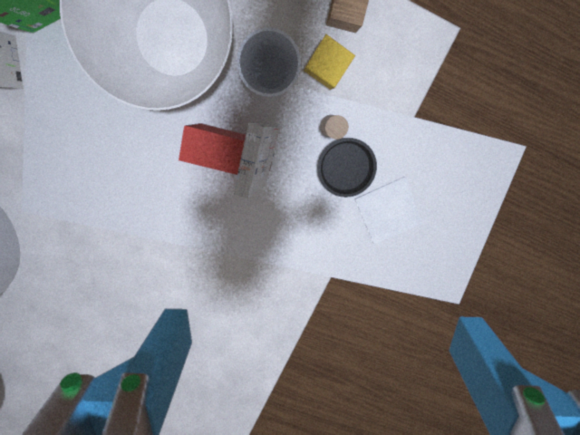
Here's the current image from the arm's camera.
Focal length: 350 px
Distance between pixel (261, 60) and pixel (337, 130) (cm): 13.8
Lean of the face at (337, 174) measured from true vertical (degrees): 90
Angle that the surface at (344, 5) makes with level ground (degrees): 0
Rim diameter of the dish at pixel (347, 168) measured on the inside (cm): 7.4
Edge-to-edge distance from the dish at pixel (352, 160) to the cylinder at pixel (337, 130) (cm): 0.6
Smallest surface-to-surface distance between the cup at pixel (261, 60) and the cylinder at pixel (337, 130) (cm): 6.0
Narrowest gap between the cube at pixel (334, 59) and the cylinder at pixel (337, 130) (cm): 3.2
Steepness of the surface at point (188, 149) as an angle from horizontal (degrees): 0
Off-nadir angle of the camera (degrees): 17
